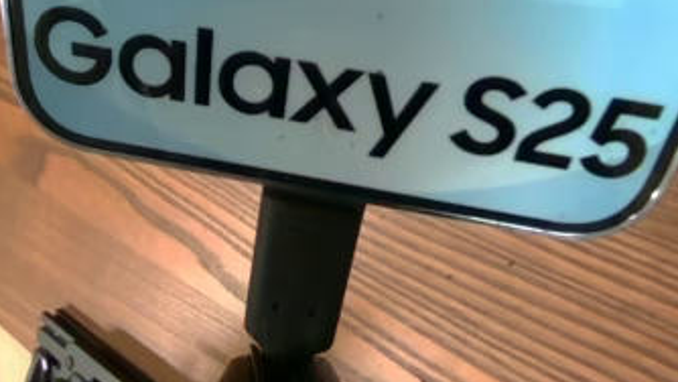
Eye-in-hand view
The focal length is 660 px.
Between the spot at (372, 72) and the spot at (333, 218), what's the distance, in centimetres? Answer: Approximately 2.4 cm.
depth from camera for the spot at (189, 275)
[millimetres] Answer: Approximately 461 mm.
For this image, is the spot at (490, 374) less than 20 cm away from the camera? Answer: No.
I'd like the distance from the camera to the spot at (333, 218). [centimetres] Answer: Approximately 8.1 cm.
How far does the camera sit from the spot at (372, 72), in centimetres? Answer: Approximately 6.2 cm.
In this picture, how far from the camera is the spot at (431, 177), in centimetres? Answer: Approximately 6.7 cm.
